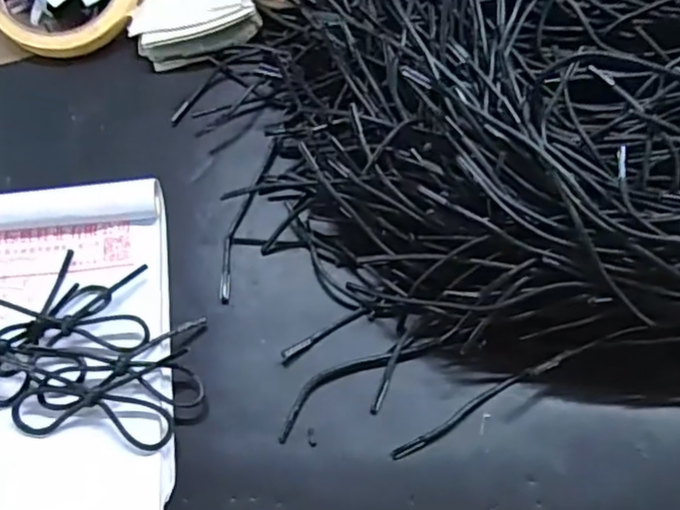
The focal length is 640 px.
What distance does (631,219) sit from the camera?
265mm

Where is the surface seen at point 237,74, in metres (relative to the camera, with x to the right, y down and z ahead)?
(-0.059, -0.101, 0.378)

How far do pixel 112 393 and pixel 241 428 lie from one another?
59 mm

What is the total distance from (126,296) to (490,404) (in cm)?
17.9

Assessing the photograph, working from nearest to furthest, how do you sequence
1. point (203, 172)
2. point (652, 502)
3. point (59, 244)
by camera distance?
point (652, 502)
point (59, 244)
point (203, 172)

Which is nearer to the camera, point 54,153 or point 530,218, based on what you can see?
point 530,218

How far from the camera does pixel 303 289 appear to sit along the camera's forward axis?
1.047 feet

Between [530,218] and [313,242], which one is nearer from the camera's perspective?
[530,218]

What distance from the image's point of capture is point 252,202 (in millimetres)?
342

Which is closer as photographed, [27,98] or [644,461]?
[644,461]

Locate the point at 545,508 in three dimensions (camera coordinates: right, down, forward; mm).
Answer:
(89, 110, 266)

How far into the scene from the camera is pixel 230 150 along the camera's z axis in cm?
35.9

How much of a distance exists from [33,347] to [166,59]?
0.19 m

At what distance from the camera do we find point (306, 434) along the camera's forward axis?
28.3cm

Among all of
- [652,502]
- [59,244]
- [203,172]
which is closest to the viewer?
[652,502]

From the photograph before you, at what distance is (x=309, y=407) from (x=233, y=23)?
227 millimetres

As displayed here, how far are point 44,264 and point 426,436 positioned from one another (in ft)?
0.67

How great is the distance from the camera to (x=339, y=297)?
31.6 centimetres

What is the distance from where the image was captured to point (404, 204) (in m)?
0.30

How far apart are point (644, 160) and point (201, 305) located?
0.701 ft

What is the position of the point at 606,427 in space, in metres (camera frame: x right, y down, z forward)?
(0.120, 0.079, 0.283)

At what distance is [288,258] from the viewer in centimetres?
32.7

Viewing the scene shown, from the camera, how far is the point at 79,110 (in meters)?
0.37
